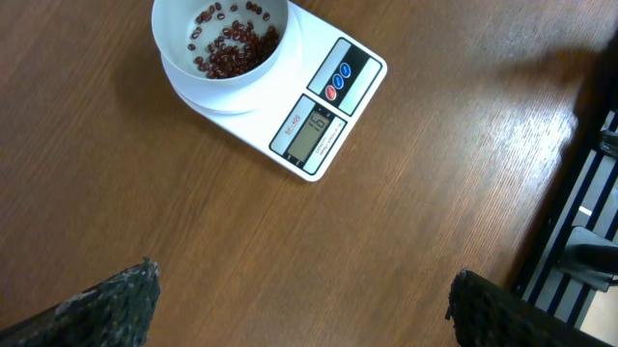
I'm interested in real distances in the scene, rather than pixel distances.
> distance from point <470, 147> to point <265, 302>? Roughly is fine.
~11 in.
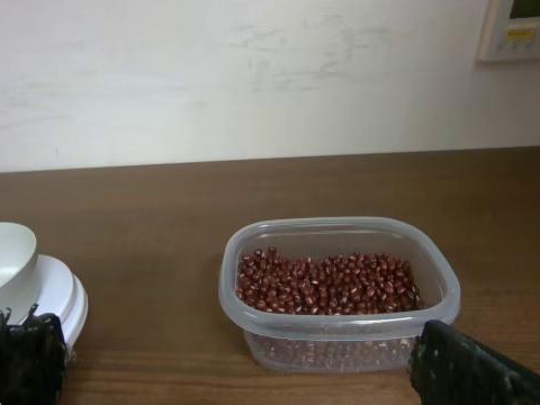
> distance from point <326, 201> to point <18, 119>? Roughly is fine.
~21 in.
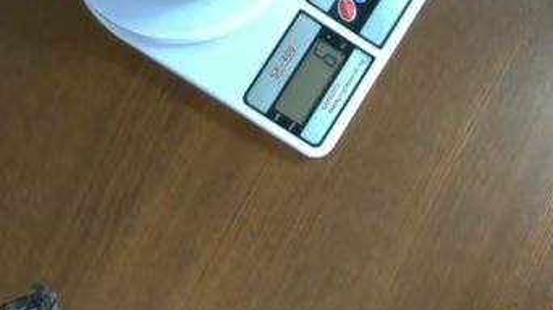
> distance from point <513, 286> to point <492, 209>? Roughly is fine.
~2 in.
